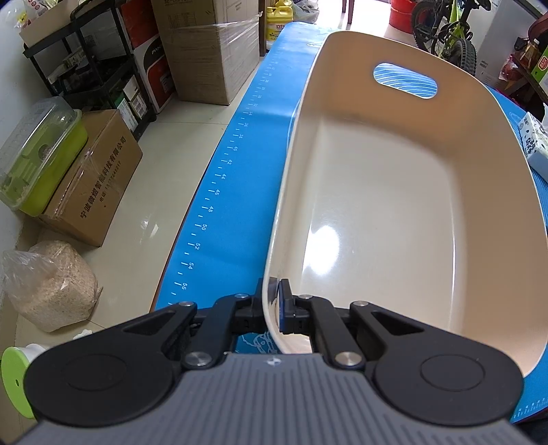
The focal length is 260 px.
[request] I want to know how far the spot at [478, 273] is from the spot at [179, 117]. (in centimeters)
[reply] 105.2
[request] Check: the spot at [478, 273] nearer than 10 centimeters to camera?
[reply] No
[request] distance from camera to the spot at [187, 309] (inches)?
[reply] 3.3
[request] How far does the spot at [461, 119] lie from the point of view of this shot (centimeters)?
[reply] 22.7
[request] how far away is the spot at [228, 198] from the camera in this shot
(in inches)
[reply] 9.8
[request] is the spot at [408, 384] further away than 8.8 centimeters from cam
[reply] No
